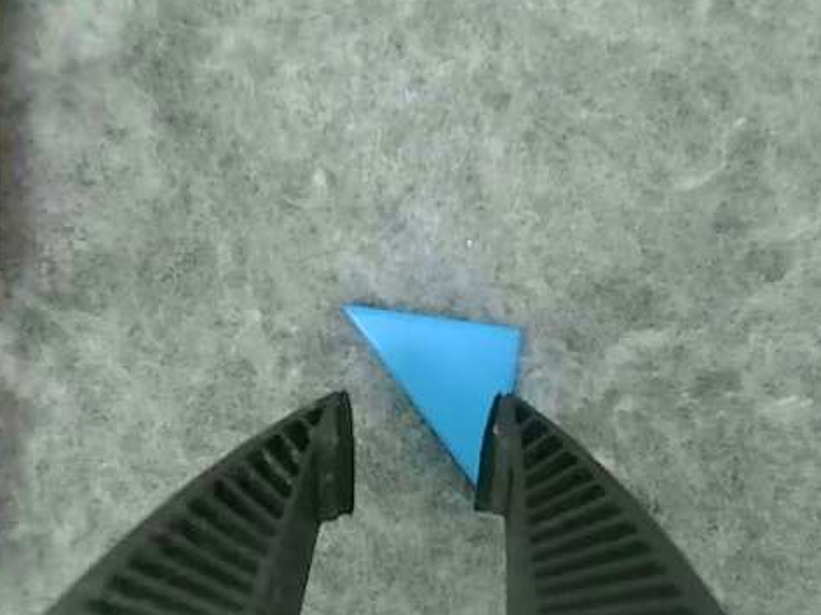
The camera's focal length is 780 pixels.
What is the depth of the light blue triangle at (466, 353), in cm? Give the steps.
Real size ≈ 2.2 cm
Endpoints: (410, 396), (503, 326)
Size in the image = √((503 - 410)² + (396 - 326)²) = 116 px
Distance from the camera = focal length × real size / size in the image = 780 × 2.2 / 116 = 14.8 cm
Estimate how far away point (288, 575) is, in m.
0.098
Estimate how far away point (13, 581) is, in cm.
14.2
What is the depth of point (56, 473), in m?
0.144
